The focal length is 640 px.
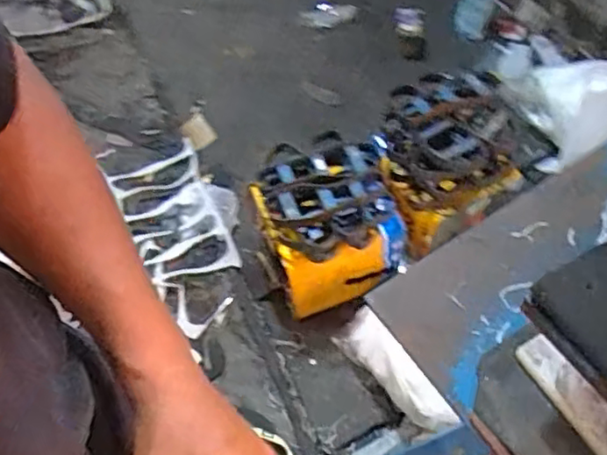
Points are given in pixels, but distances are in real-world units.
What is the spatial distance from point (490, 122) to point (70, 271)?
1021 millimetres

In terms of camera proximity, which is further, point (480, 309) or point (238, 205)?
point (238, 205)

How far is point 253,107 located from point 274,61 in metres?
0.179

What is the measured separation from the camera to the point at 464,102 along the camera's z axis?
1240mm

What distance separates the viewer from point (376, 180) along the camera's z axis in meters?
1.263

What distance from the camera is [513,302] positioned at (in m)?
0.618

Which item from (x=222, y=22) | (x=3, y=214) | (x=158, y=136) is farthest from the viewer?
(x=222, y=22)

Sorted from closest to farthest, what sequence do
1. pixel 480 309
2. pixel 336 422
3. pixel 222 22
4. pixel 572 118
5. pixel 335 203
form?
pixel 480 309
pixel 335 203
pixel 336 422
pixel 572 118
pixel 222 22

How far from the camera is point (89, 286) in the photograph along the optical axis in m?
0.393

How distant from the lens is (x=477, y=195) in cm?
127.6

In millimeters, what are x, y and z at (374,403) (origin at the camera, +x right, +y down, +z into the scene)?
(147, 359, 1301)

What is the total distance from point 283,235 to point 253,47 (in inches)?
34.90

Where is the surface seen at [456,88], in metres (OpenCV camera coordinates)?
(0.306, -0.278, 1.260)

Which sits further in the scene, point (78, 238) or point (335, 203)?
point (335, 203)

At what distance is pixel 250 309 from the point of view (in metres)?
1.437

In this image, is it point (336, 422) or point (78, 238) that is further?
point (336, 422)

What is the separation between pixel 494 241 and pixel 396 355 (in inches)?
23.20

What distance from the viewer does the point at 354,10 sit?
1.858 metres

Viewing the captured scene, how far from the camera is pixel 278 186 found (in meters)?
1.201

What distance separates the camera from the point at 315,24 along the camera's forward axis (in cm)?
190.6

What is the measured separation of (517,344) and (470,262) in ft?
0.340

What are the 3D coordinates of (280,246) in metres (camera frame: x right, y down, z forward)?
(-0.044, 0.037, 1.247)

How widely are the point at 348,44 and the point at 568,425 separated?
4.969ft
